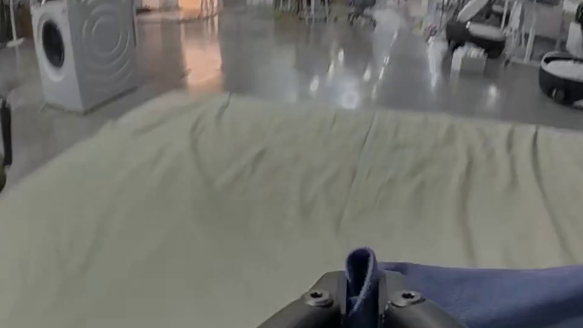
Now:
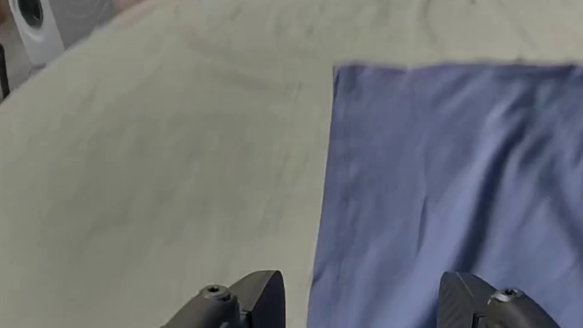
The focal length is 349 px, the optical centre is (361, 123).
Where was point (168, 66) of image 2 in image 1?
[177, 235]
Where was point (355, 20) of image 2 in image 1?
[387, 207]
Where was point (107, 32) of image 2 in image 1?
[117, 137]
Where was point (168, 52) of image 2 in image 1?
[178, 208]
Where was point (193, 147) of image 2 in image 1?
out of view
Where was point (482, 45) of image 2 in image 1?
[521, 265]
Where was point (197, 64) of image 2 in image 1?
[209, 245]
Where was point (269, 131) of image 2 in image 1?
out of view
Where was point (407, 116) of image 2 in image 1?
out of view
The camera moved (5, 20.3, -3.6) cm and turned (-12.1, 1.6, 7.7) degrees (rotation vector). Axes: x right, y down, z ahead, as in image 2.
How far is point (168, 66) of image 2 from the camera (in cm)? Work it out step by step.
In image 1: (177, 235)
Lens distortion: too large to triangulate
Depth ≈ 53.1 cm
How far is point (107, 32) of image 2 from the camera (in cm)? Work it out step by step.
In image 1: (117, 137)
Lens distortion: too large to triangulate
Depth ≈ 74.9 cm
